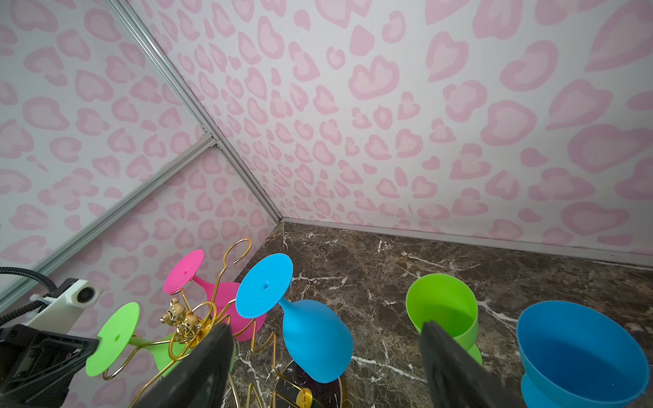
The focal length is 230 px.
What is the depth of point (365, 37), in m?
0.386
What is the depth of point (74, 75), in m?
0.567
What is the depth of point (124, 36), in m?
0.629
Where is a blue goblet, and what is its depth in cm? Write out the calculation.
Position in the image: (318, 339)
Edge pixels: (248, 272), (350, 361)
Size in pixels = sqrt((350 - 248)^2 + (361 - 272)^2) = 135 px
Physical size ≈ 18.4 cm
Distance from the camera = focal length * physical size / size in pixels = 230 * 18.4 / 135 = 31.3 cm
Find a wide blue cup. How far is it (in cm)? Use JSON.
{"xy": [583, 360], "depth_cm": 24.9}
